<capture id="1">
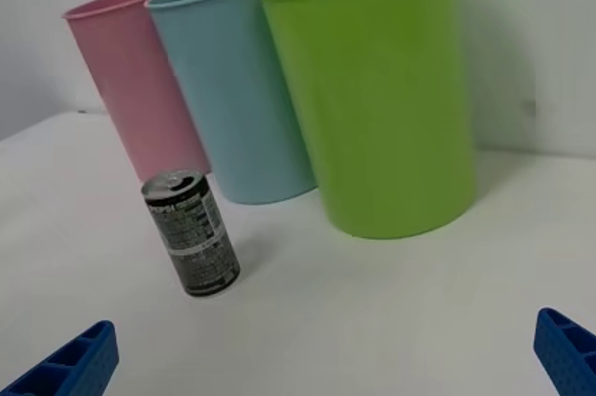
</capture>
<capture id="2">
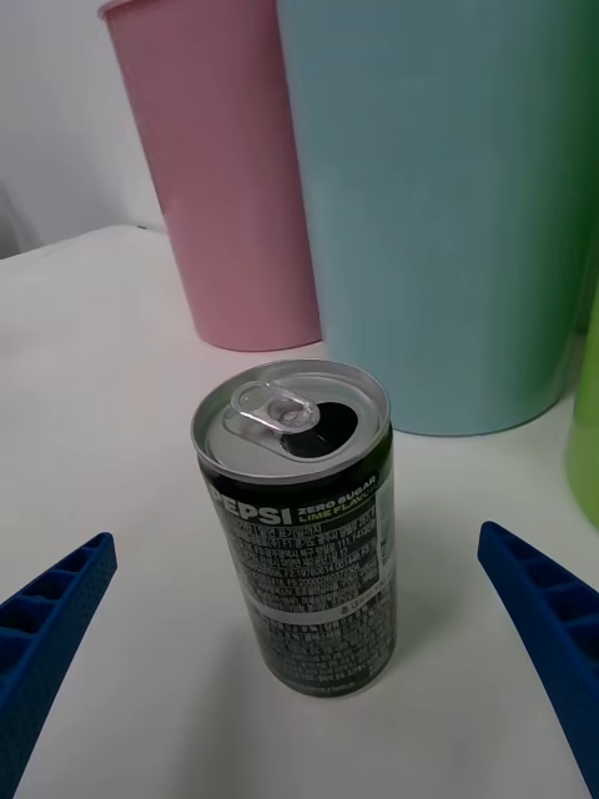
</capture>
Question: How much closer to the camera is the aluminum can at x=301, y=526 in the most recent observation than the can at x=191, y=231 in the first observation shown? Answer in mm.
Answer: 337 mm

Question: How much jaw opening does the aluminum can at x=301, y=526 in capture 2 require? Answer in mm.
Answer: 47 mm

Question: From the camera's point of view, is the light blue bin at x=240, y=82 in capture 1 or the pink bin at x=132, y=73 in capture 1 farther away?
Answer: The pink bin

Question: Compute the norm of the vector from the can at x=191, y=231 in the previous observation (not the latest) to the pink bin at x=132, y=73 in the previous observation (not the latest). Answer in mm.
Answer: 263 mm

